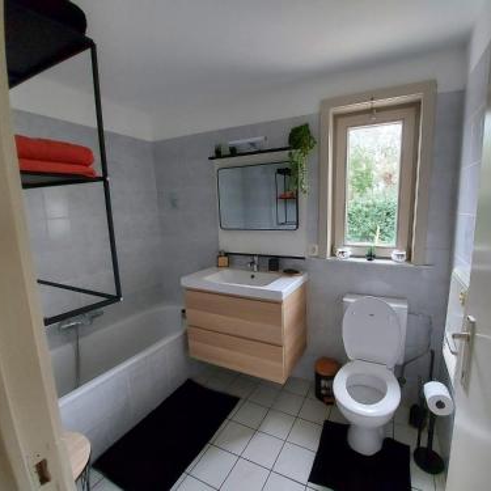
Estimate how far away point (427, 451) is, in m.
1.382
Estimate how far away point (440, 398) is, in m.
1.154
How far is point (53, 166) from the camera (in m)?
0.775
